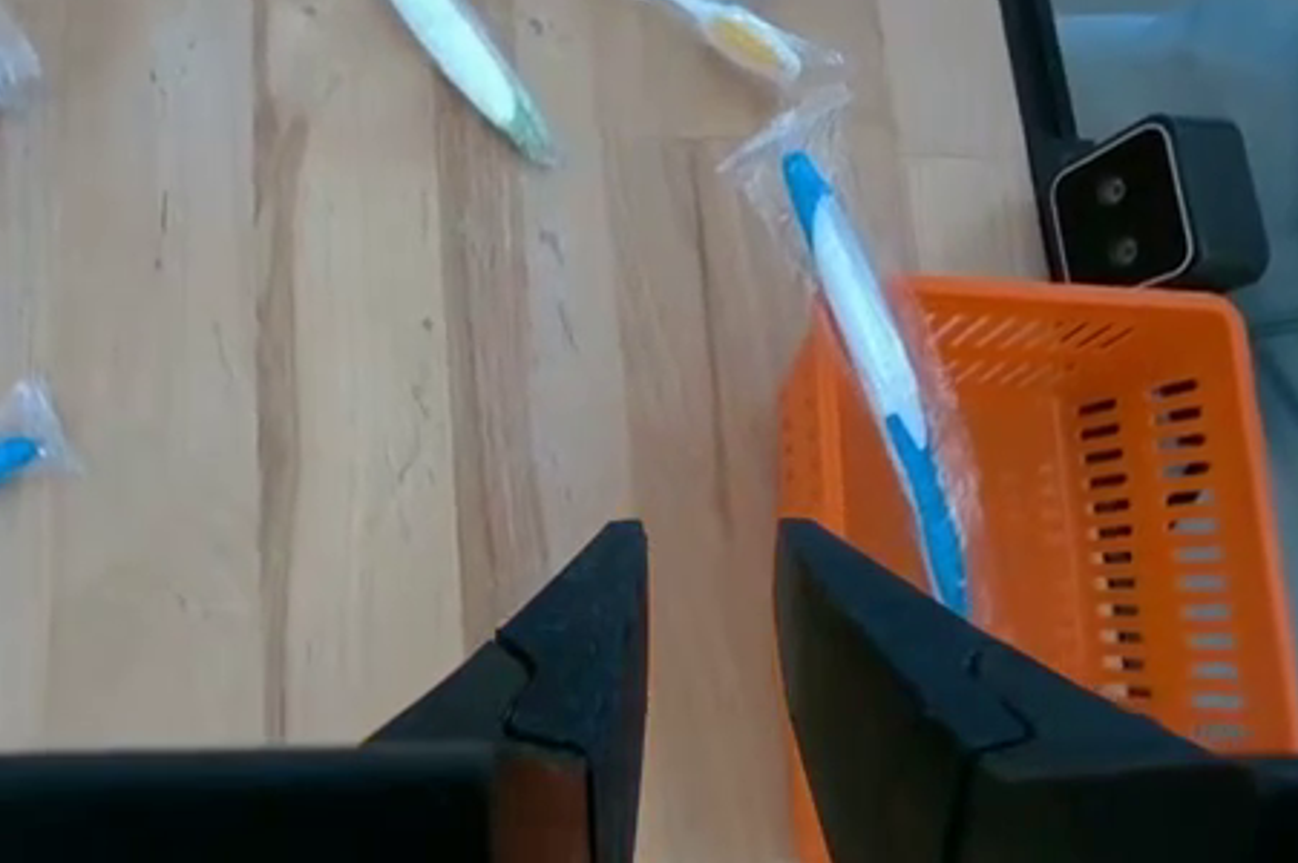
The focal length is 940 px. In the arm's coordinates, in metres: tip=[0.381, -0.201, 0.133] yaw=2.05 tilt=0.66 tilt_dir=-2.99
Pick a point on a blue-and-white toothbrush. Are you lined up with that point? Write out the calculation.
Blue-and-white toothbrush: pixel (844, 266)
Going straight down, the gripper lands at: (534, 601)
Offset right in the picture ≈ 0.053 m
Offset up in the picture ≈ 0.065 m
Picture right, in the arm's axes = (cos(yaw), sin(yaw)) = (cos(2.05), sin(2.05)) = (-0.461, 0.887)
Picture up, in the arm's axes = (-sin(yaw), cos(yaw)) = (-0.887, -0.461)
Move = offset right * picture right + offset up * picture up = 0.053 * (-0.461, 0.887) + 0.065 * (-0.887, -0.461) = (-0.082, 0.017) m
Target = tip + move = (0.381, -0.201) + (-0.082, 0.017) = (0.299, -0.184) m
Distance to move = sqrt((-0.082)^2 + 0.017^2) = 0.084 m
Lined up (within 0.02 m)? 0.084 >= 0.02, so no
